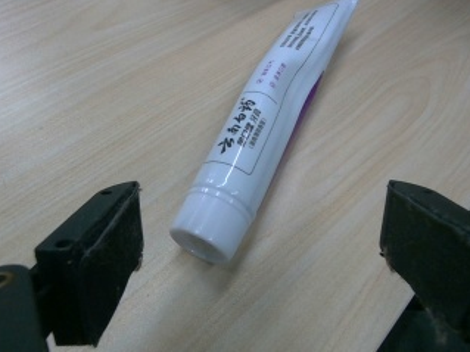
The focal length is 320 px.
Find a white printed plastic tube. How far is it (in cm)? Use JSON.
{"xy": [233, 178], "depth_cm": 12.5}
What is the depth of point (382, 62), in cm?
21.8
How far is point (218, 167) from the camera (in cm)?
12.7
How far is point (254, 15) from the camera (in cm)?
23.8
